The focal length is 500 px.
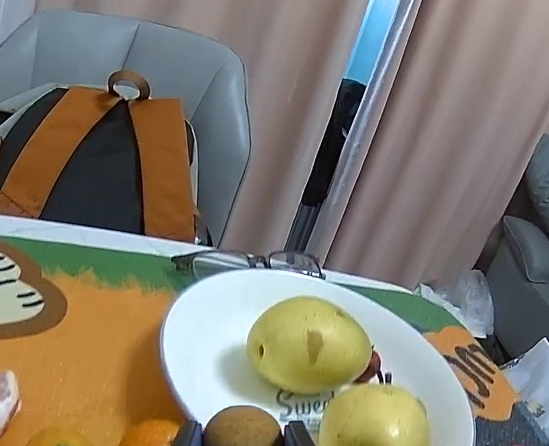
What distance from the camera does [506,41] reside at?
155.7cm

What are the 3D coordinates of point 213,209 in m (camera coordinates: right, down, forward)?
(-0.085, -0.020, 0.710)

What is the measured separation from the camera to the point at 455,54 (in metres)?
1.530

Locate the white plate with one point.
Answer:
(203, 350)

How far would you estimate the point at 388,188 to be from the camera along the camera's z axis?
67.47 inches

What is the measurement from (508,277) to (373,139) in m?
0.803

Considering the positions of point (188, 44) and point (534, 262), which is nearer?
point (188, 44)

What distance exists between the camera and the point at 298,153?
1.606m

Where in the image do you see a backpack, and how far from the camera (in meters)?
[88,162], 0.622 meters

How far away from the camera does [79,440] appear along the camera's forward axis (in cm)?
19.3

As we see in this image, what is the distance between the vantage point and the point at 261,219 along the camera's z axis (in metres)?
1.675

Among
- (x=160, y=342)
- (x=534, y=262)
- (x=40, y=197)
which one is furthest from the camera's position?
(x=534, y=262)

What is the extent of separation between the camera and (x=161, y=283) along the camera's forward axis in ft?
1.260

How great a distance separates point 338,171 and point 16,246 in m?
1.408

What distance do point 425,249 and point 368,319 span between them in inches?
63.97

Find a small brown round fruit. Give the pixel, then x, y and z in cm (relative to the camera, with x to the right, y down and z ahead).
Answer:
(243,442), at (-0.8, 6.1, 13.0)

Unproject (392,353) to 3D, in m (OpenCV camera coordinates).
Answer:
(0.087, 0.093, 0.352)

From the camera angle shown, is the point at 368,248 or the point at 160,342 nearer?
the point at 160,342

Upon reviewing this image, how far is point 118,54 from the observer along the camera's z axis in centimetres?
76.2

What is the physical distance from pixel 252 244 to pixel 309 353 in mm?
1433
